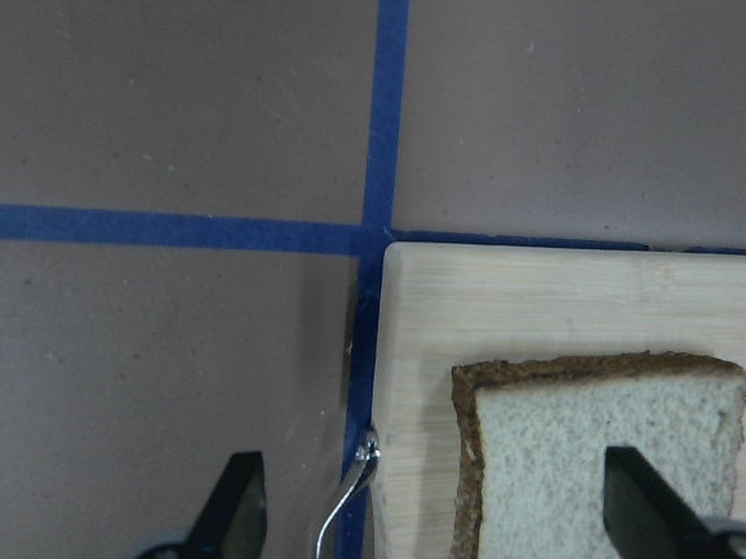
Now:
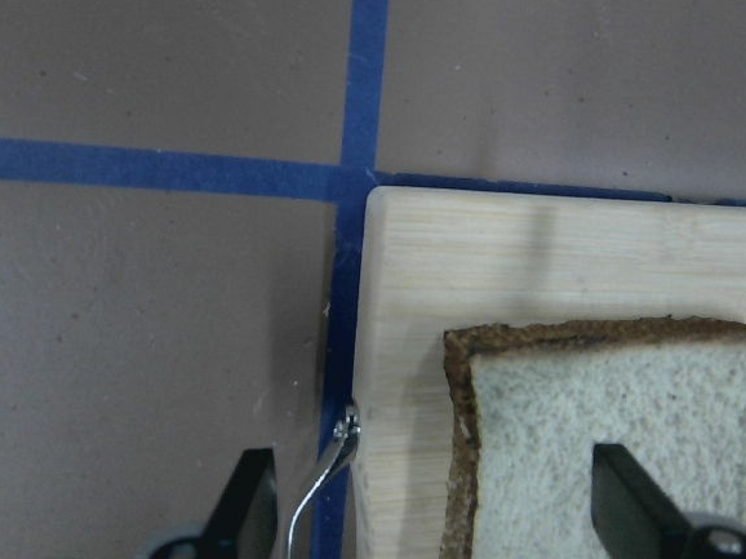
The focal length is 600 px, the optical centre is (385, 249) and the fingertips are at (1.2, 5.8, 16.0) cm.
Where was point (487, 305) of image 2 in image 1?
[488, 344]
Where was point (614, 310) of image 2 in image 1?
[599, 347]
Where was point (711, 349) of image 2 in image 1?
[684, 380]
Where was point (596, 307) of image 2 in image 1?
[583, 345]
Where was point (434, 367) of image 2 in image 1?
[443, 398]
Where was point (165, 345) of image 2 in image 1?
[212, 380]
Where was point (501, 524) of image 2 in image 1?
[503, 536]
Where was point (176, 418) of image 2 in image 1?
[219, 445]
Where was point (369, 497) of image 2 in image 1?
[387, 513]
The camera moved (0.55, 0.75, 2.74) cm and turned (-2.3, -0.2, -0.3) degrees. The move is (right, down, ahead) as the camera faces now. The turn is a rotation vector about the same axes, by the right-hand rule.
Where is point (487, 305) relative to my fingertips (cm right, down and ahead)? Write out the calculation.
In image 1: (488, 344)
Lens distortion: small
With the camera's turn undone = (488, 344) rotated by (2.3, 0.2, 0.3) degrees = (489, 320)
Parallax in y = 320 − 305 = 15 px
Pixels from centre = 320 − 249 = 71 px
Depth = (focal length × move down − pixels from centre × move ahead) / parallax = (600 × 0.75 − 71 × 2.74) / 15 = (450 − 194.54) / 15 = 255.46 / 15 = 17.0 cm
Right of the camera = (x − centre x) × depth / focal length = (487 − 385) × 17.0 / 600 = 2.9 cm
Down from the camera = (y − centre y) × depth / focal length = (305 − 249) × 17.0 / 600 = 1.6 cm
From the fingertips = (right, down, depth) − fingertips = (2.9, 1.6, 17.0) − (1.2, 5.8, 16.0) = (1.7, -4.2, 1.0) cm
Would closing now pinch that exact spot? no
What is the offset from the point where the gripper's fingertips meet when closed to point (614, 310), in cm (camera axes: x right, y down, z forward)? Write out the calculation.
In image 1: (599, 347)
Lens distortion: small
With the camera's turn undone = (599, 347) rotated by (2.3, 0.2, 0.3) degrees = (600, 324)
Parallax in x = 600 − 614 = -14 px
Pixels from centre = 600 − 385 = 215 px
Depth = (focal length × move right − pixels from centre × move ahead) / parallax = (600 × 0.55 − 215 × 2.74) / (-14) = (330 − 589.1) / (-14) = -259.1 / (-14) = 18.5 cm
Right of the camera = (x − centre x) × depth / focal length = (614 − 385) × 18.5 / 600 = 7.1 cm
Down from the camera = (y − centre y) × depth / focal length = (310 − 249) × 18.5 / 600 = 1.9 cm
From the fingertips = (right, down, depth) − fingertips = (7.1, 1.9, 18.5) − (1.2, 5.8, 16.0) = (5.9, -3.9, 2.5) cm
Would closing now pinch that exact spot? no
